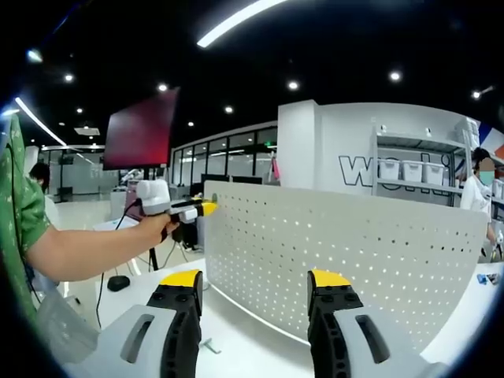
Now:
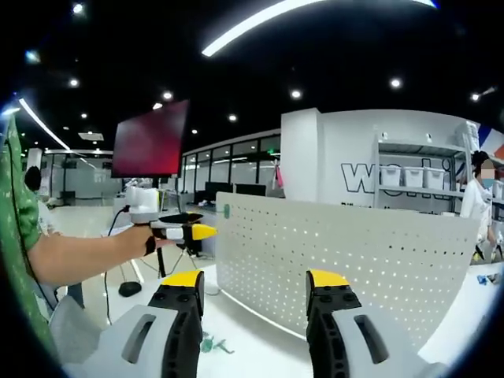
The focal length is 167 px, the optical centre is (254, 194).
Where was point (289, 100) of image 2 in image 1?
[286, 91]
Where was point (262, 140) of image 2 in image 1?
[259, 132]
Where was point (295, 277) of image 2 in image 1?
[286, 273]
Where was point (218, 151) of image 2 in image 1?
[215, 144]
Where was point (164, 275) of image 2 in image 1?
[156, 268]
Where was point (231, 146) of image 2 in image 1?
[227, 138]
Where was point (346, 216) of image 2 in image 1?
[345, 205]
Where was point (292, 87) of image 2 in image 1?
[289, 79]
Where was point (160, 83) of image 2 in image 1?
[155, 77]
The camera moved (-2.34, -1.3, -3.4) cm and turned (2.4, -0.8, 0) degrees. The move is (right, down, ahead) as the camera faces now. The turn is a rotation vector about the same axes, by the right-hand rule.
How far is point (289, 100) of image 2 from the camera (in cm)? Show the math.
Same point in image 1: (286, 91)
Lens distortion: too large to triangulate
Depth by eye ~ 284.2 cm
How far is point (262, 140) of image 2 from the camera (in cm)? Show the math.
Same point in image 1: (259, 132)
Lens distortion: small
Without the rotation = (259, 132) rotated by (-2.4, 0.8, 0) degrees = (261, 140)
Shift in x = 261 - 262 = -1 px, too small to triangulate
Depth by eye ~ 412.7 cm
